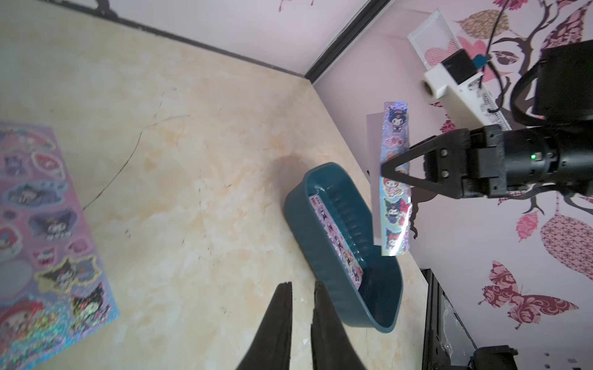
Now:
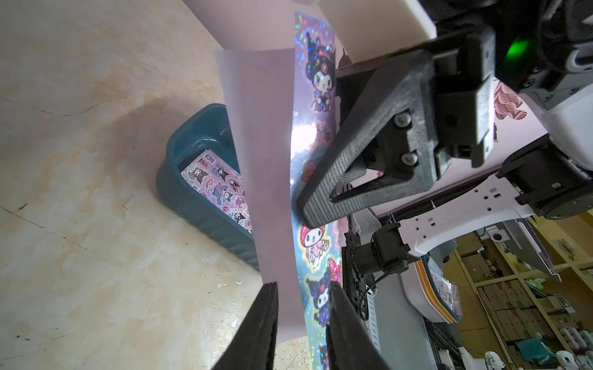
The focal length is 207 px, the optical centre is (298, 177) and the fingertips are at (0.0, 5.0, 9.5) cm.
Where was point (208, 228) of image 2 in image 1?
[306, 247]
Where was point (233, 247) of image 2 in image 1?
[320, 272]
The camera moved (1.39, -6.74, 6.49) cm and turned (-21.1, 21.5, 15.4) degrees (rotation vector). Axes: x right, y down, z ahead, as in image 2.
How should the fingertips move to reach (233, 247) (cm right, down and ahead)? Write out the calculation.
Same point in image 1: (320, 272)
Lens distortion: small
Corrected for the turn = (320, 272) rotated by (21.1, -21.5, -15.4) degrees = (256, 192)
Parallax in y = 192 − 247 = -55 px
Pixels from centre = 192 − 177 = 15 px
Depth = (focal length × move down − pixels from centre × move ahead) ÷ parallax = (207 × (-6.74) − 15 × 6.49) ÷ (-55) = (-1395.18 − 97.35) ÷ (-55) = -1492.53 ÷ (-55) = 27.1 cm
Right of the camera ≈ -8.5 cm
Down from the camera ≈ 8.5 cm
From the fingertips = (right, down, depth) − fingertips = (-8.5, 8.5, 27.1) − (0.0, 5.0, 9.5) = (-8.5, 3.5, 17.6) cm
Between the fingers? no
